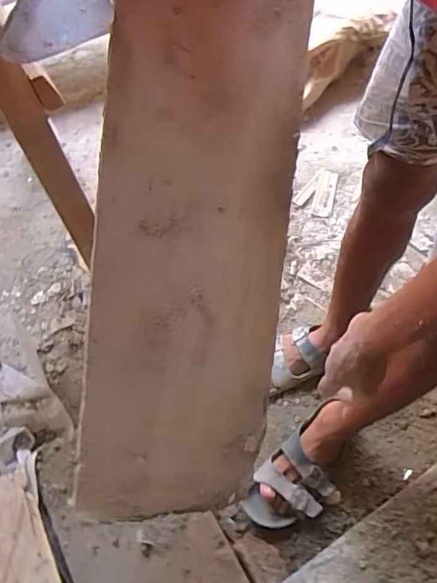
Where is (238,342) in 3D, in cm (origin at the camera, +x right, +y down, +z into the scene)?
(2.6, 6.4, 64.1)

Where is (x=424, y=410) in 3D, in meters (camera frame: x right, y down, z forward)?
(0.405, 0.231, 0.981)

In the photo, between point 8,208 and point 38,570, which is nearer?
point 38,570

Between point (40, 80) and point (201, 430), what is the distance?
20.40 inches

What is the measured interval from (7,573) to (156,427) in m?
0.298

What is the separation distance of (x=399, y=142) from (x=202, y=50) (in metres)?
0.272

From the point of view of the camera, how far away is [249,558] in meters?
0.849

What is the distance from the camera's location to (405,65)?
0.560 m

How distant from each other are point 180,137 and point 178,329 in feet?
0.751

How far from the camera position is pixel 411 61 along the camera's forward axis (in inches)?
21.22

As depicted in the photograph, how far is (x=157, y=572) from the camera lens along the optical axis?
71.0 centimetres

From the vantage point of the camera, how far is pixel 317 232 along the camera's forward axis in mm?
1219

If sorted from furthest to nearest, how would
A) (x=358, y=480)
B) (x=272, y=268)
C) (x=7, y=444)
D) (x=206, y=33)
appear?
(x=358, y=480)
(x=7, y=444)
(x=272, y=268)
(x=206, y=33)

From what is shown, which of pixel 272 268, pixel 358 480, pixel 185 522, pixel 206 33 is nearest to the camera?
pixel 206 33

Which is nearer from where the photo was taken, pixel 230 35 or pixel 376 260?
pixel 230 35

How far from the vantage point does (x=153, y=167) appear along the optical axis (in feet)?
1.884

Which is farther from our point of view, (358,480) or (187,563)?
(358,480)

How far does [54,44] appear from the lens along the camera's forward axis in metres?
0.504

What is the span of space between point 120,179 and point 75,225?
13.66 inches

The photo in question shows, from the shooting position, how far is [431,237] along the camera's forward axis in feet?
3.898

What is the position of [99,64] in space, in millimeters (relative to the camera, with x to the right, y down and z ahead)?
(-414, -789, 1703)

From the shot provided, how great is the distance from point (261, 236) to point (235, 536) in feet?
1.766

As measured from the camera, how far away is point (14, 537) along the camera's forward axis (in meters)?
0.719
